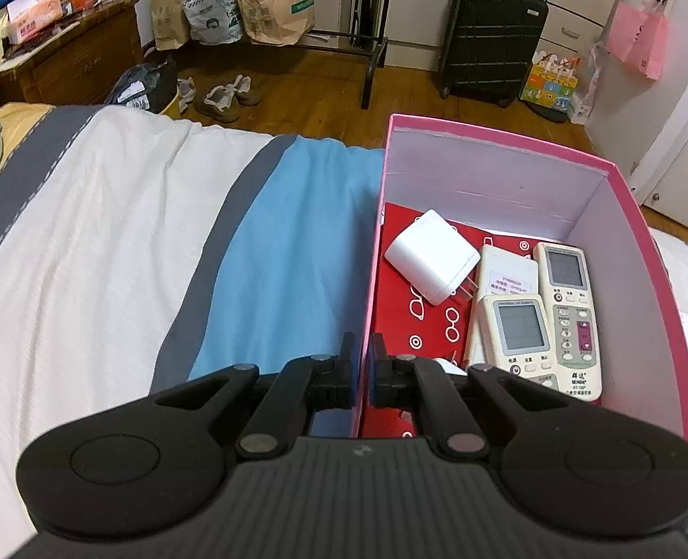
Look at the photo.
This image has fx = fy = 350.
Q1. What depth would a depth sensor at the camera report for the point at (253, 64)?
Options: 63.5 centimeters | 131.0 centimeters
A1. 131.0 centimeters

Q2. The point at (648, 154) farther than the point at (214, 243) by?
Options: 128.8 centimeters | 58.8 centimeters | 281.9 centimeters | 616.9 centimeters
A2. 58.8 centimeters

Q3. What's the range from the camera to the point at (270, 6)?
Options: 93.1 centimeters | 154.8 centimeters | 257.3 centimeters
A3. 93.1 centimeters

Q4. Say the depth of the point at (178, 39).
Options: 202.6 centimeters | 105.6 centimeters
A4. 105.6 centimeters

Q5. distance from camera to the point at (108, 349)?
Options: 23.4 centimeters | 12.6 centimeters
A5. 23.4 centimeters

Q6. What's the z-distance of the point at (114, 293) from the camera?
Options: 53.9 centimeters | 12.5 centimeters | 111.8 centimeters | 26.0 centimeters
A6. 26.0 centimeters

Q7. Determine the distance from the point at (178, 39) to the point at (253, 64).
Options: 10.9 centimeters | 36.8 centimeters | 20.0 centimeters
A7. 36.8 centimeters

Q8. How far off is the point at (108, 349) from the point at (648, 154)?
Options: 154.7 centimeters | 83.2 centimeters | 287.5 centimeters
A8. 154.7 centimeters

